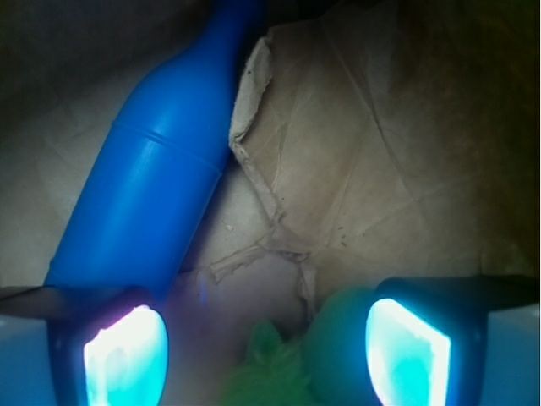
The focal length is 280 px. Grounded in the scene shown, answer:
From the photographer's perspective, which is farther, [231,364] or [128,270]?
[231,364]

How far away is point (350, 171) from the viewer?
0.331ft

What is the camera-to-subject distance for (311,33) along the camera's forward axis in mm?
92

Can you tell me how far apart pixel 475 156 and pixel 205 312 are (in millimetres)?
105

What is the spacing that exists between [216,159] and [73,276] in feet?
0.161

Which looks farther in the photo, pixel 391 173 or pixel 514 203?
pixel 391 173

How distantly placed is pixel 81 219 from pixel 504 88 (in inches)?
4.75

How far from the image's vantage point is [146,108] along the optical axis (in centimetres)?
7.2

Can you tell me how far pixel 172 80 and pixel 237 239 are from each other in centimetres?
5.4

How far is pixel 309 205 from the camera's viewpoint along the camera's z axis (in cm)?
9.7

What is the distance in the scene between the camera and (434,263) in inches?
4.02

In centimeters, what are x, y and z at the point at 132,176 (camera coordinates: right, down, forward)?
(-3.2, -0.8, 7.1)

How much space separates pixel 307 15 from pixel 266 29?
15 millimetres

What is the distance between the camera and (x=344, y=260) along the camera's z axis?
9.9 cm

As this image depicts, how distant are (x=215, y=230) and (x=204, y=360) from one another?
4.5cm

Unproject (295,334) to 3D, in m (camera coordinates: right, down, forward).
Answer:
(0.014, 0.045, 0.098)

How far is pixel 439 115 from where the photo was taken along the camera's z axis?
0.298ft

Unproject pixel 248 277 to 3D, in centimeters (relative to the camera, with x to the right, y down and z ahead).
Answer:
(-0.3, 2.5, 9.8)

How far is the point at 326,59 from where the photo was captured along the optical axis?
0.094m

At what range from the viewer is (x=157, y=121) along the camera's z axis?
7.2 cm
